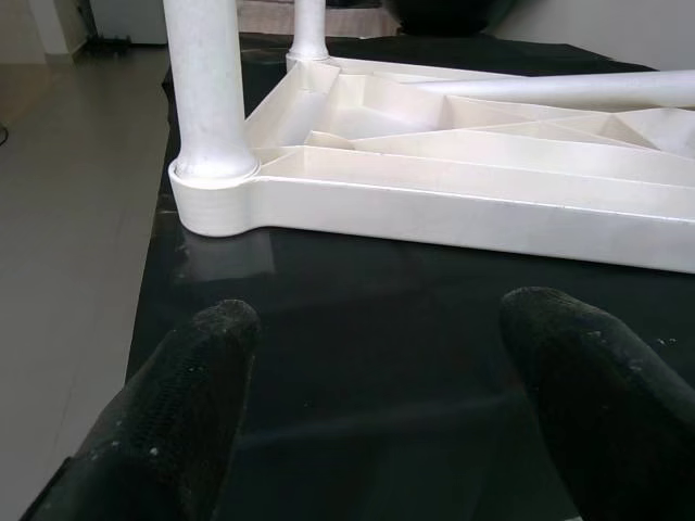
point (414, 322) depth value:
8.2 inches
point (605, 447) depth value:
2.6 inches
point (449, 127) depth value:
16.6 inches
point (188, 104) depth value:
8.5 inches
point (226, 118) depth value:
8.7 inches
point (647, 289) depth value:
9.3 inches
